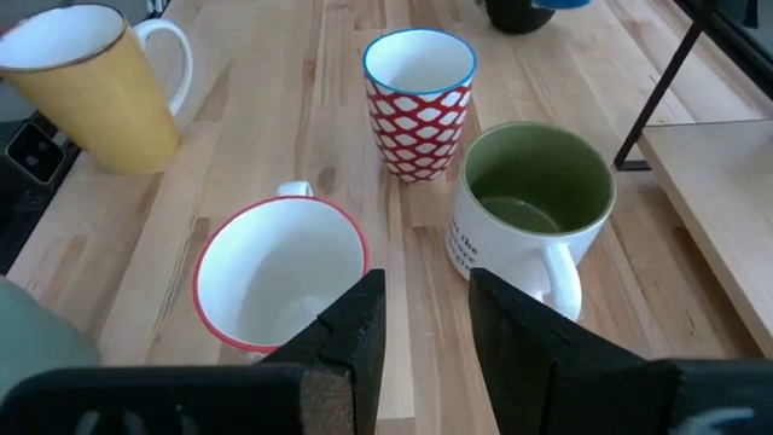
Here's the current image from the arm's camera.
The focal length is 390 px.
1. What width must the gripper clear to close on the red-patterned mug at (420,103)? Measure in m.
0.075m
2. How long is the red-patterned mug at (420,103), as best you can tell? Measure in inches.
4.8in
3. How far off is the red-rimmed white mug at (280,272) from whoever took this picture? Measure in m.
0.252m
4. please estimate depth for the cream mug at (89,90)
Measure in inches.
11.4in
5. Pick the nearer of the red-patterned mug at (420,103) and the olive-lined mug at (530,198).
the red-patterned mug
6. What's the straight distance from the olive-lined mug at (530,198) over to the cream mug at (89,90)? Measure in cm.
35.1cm
